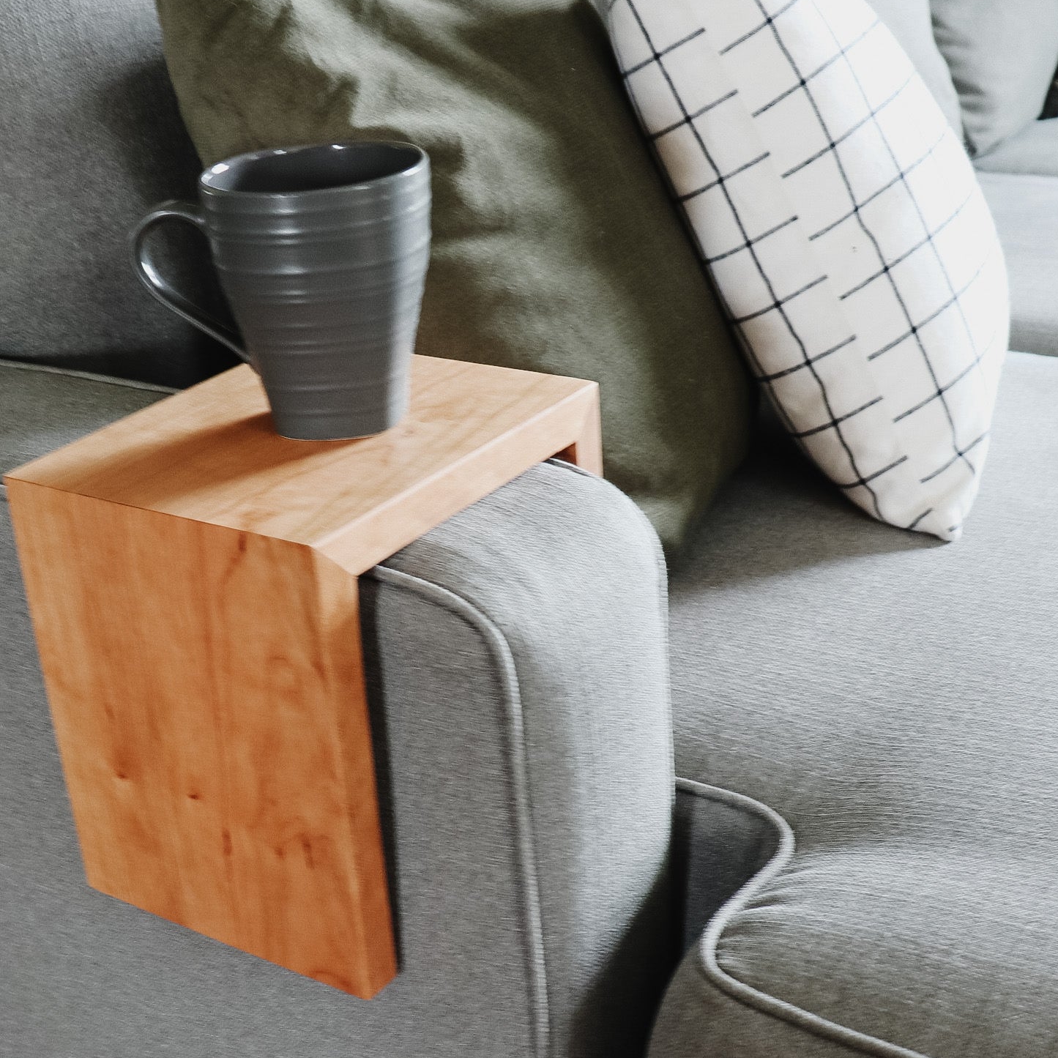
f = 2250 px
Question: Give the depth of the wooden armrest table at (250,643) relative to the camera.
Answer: 84.3 cm.

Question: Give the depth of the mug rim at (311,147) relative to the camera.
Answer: 88.2 cm.

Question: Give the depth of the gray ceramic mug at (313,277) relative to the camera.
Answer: 83.8 cm.

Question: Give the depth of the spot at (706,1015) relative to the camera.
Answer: 87.0 cm.

